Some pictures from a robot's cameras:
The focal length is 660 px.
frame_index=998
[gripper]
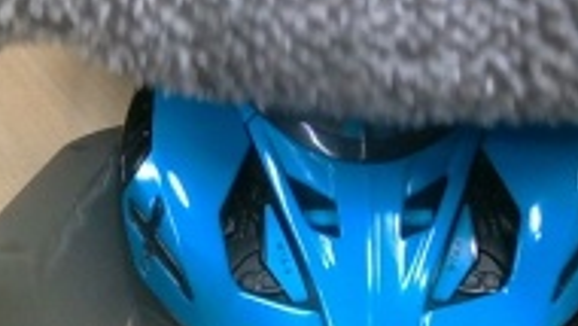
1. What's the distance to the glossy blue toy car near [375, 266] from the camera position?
approx. 7.1 centimetres
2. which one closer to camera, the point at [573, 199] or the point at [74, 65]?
the point at [573, 199]
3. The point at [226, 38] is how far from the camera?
approx. 6.9 centimetres
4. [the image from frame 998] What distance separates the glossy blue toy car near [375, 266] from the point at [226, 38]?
approx. 2.9 centimetres
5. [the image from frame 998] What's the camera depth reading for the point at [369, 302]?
approx. 7.0 centimetres
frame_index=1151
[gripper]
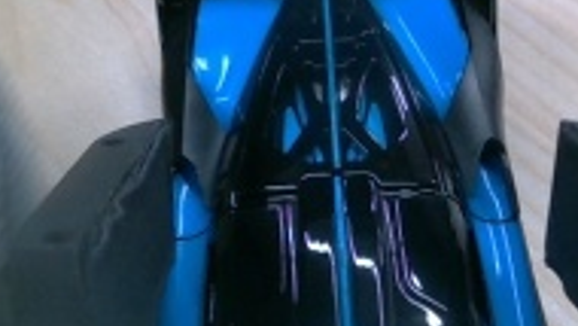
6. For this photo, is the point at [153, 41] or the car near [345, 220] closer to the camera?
the car near [345, 220]
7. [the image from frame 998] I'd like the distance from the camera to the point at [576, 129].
approx. 7.5 centimetres
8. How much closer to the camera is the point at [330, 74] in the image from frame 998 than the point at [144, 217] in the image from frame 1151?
2.0 centimetres
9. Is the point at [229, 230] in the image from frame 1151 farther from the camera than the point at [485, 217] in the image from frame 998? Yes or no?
yes
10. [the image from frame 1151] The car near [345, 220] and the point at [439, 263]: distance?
approx. 1.5 centimetres
